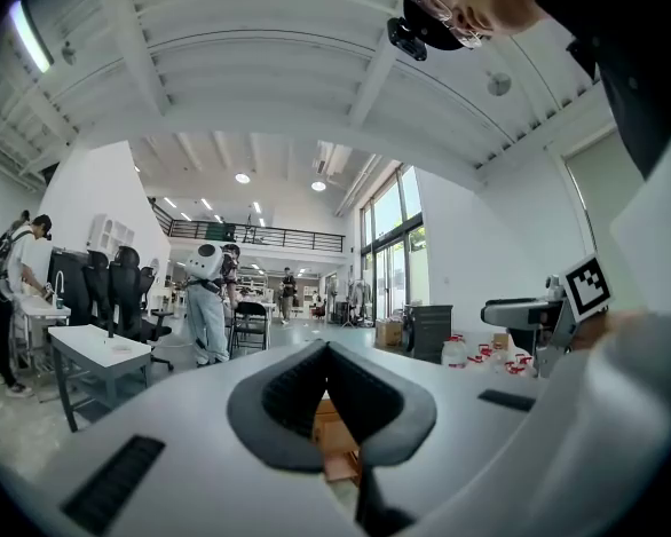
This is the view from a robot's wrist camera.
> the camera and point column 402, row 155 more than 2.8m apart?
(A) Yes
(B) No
(B) No
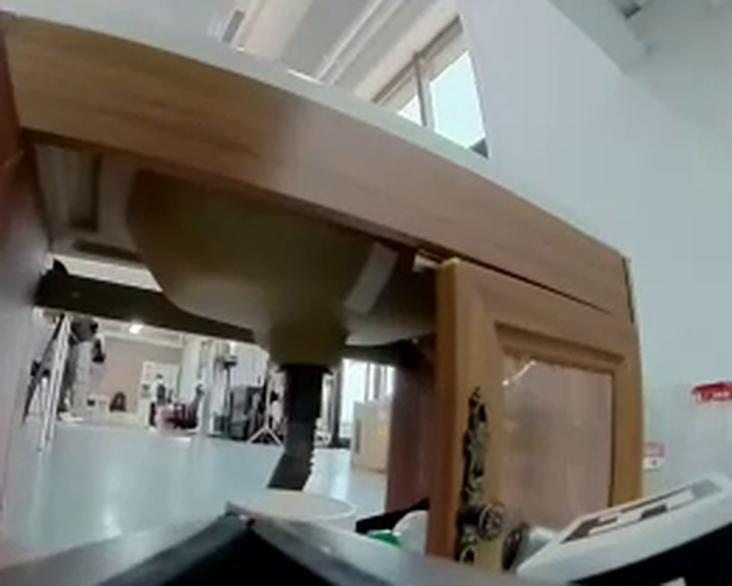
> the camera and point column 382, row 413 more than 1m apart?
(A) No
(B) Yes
(B) Yes
